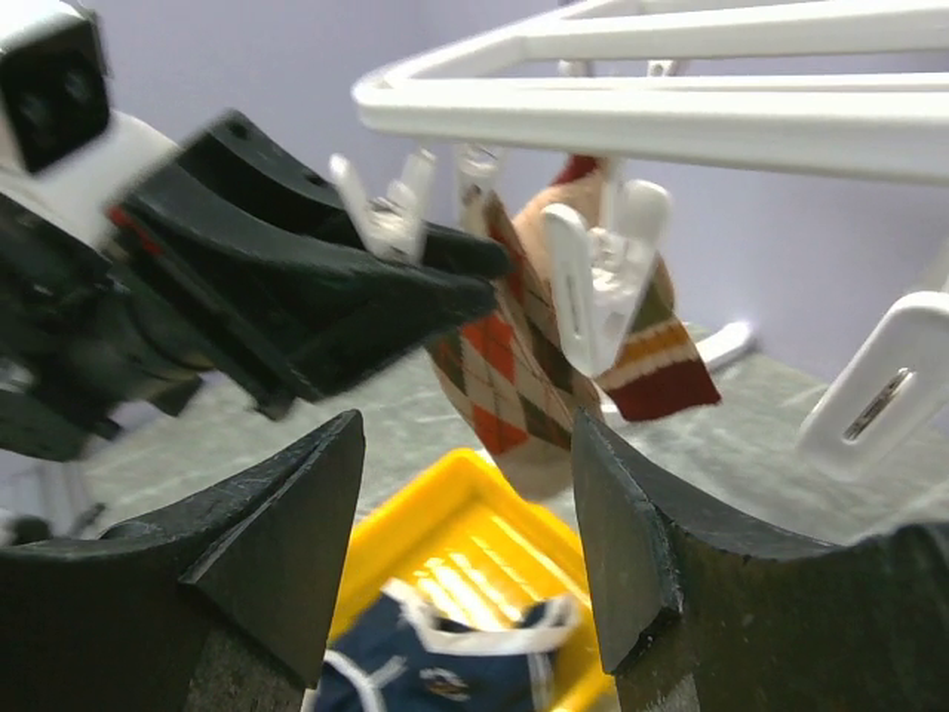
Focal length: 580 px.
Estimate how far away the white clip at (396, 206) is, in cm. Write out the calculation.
Physical span: about 2.7 cm
Endpoints: (344, 206), (427, 206)
Apparent span = 427 - 344 = 83 px
Depth = focal length * physical span / apparent span = 580 * 2.7 / 83 = 18.9 cm
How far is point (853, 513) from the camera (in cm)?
51.2
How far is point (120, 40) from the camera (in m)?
0.657
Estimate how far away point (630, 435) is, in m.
0.629
